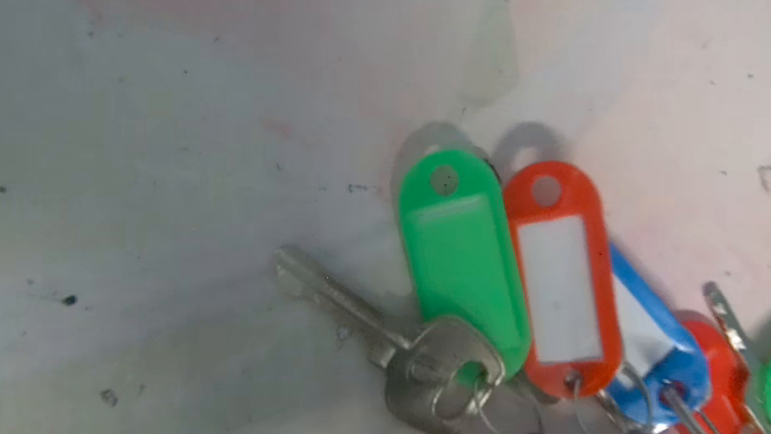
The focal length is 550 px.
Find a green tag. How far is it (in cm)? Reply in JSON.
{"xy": [450, 193], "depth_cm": 11.6}
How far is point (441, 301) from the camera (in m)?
0.117
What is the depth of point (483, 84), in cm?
12.3
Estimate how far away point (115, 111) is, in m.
0.109
